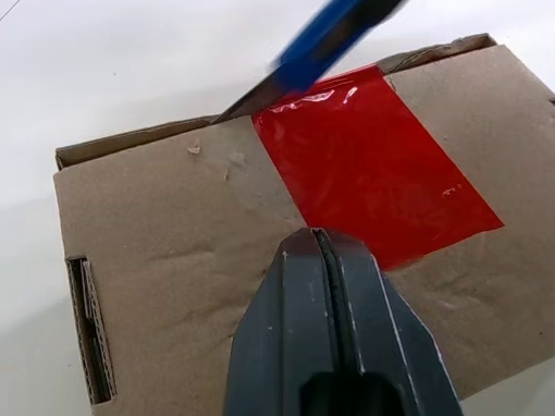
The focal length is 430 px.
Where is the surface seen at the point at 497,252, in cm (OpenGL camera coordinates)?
(5.7, -1.1, -10.8)

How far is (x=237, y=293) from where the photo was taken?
0.099 metres

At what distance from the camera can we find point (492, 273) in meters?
0.104

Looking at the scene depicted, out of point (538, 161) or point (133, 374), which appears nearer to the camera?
point (133, 374)

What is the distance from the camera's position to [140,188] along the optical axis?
0.114 meters

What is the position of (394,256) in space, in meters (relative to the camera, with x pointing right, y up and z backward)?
(0.029, -0.012, -0.106)

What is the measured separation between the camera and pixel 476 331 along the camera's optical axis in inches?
3.77

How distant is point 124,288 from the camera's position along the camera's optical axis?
0.100 metres

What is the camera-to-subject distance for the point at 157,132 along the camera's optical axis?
12.7cm

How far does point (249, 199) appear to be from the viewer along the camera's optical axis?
0.114 m

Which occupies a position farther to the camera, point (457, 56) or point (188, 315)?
point (457, 56)

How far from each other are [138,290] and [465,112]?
0.109m

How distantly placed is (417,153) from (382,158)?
1.1cm

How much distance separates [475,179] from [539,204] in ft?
0.059

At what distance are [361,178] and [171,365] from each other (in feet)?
0.227

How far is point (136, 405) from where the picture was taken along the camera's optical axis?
85mm

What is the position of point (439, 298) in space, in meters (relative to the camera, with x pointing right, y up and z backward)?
(0.038, -0.022, -0.101)

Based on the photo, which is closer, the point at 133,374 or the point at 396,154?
the point at 133,374

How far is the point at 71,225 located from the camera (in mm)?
108

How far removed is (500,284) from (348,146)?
55mm

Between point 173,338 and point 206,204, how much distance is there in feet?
0.116
